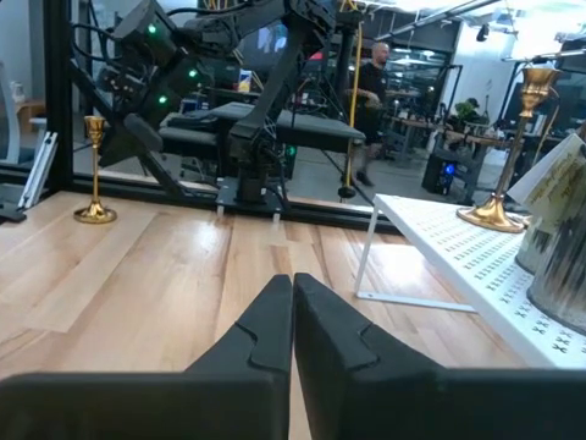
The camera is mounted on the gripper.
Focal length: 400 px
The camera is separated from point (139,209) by 0.69m.
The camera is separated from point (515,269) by 0.33m.
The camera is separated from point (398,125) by 4.83m.
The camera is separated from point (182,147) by 1.14m.
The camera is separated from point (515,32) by 4.38m.
